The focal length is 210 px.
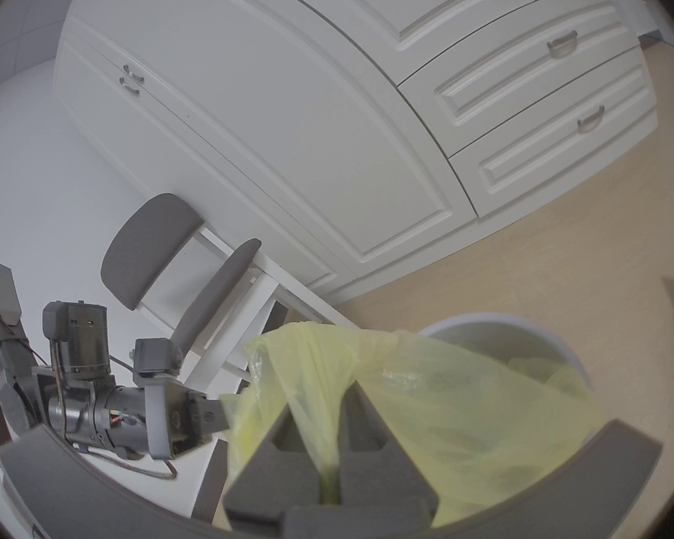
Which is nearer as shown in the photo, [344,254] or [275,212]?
[275,212]

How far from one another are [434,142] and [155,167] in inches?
32.07

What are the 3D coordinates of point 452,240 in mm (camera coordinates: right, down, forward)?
(324, -80, 538)

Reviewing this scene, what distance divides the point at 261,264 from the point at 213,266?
2.329 feet

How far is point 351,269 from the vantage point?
2.208ft

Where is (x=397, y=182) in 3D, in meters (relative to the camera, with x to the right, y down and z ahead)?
(0.141, -0.201, 0.450)

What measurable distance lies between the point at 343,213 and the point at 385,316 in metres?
0.33

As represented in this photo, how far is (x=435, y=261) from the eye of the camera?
60.1cm

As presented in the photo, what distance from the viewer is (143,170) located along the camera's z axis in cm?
49.7

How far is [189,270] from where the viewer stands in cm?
81.2

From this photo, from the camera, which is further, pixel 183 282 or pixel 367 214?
pixel 183 282

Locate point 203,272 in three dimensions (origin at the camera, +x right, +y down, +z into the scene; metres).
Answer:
(-0.624, 0.014, 0.857)

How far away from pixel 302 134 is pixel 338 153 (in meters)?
0.09

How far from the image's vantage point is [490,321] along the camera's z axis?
0.18 meters

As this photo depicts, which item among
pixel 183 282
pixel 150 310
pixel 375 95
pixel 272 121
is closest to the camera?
pixel 375 95

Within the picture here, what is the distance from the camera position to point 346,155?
42.6cm

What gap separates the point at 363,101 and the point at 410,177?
0.634 ft

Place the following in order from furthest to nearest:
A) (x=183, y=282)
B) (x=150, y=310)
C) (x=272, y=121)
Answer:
(x=183, y=282)
(x=150, y=310)
(x=272, y=121)

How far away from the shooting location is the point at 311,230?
1.937ft

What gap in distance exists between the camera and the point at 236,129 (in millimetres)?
402

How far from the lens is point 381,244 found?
587 mm

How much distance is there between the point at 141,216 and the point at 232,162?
1.207ft
